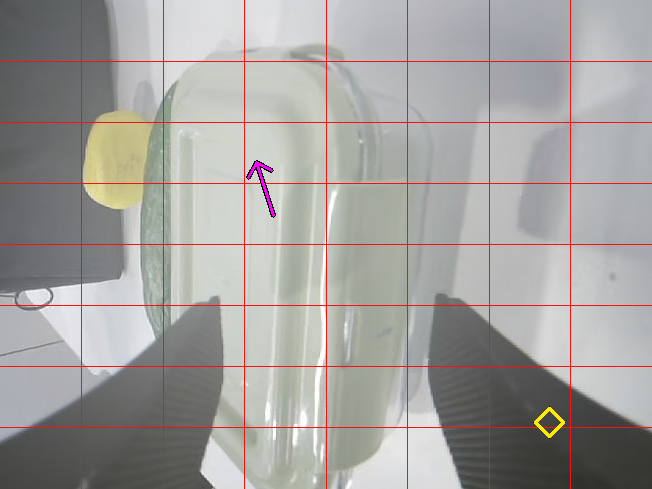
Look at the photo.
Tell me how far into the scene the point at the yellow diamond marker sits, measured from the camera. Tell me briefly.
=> 7.0 cm, roughly.
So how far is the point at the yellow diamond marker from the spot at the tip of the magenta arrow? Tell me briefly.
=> Approximately 9.7 cm.
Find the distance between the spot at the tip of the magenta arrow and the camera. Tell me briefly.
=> Approximately 14.0 cm.
